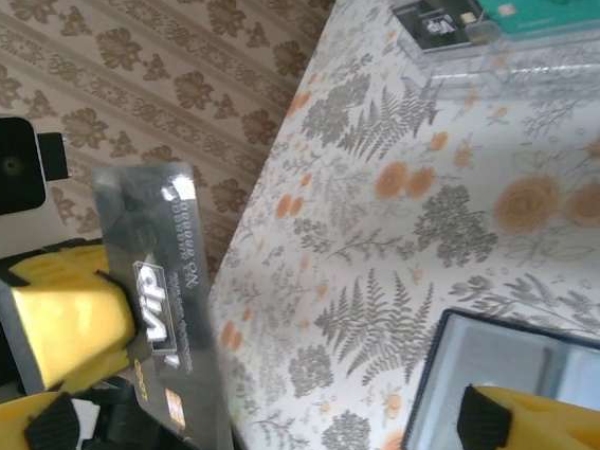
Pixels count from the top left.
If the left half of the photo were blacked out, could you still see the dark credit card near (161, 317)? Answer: no
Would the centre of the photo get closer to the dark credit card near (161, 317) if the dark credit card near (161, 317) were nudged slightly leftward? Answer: no
